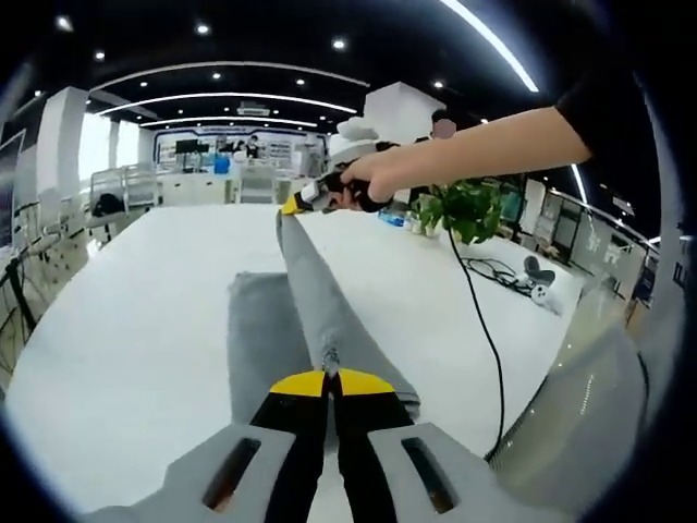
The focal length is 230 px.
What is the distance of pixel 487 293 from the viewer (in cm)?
53.3

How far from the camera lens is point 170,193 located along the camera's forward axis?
2.094 m

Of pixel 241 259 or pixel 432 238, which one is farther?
pixel 432 238

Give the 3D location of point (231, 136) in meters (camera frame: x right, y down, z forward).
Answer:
(-3.028, -3.535, 5.139)

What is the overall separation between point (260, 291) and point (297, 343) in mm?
141

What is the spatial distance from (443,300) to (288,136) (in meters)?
6.572

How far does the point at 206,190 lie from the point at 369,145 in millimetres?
2658

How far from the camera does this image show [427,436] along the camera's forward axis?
2.04 inches

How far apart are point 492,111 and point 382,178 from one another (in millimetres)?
4776

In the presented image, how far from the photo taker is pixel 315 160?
3.448 meters

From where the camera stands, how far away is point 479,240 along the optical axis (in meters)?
0.797

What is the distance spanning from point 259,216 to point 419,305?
0.697m

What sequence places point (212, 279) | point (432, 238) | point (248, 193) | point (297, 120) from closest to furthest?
point (212, 279) → point (432, 238) → point (248, 193) → point (297, 120)

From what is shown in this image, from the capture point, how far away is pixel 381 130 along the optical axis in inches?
131.27

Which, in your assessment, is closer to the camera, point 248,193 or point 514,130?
point 514,130

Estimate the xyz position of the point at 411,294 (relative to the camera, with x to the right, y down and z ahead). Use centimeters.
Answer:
(14.7, 6.3, 46.9)

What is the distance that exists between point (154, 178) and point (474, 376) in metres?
3.145

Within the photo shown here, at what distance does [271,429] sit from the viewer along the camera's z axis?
56 millimetres

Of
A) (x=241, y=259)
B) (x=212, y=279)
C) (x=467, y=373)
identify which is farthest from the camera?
(x=241, y=259)

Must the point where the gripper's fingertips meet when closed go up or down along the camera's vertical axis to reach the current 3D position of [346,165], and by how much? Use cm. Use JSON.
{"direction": "up", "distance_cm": 19.0}

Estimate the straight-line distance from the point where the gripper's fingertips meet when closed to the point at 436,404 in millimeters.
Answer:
191

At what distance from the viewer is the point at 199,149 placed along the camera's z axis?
4503mm

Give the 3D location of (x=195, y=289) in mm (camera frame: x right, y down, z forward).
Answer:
(-262, 44, 354)

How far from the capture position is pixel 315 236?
2.350 feet

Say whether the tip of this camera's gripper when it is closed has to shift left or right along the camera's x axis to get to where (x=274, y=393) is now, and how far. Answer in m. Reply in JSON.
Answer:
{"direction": "left", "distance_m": 0.024}

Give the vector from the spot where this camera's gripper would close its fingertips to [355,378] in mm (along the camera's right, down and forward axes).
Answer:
(9, 0, -31)
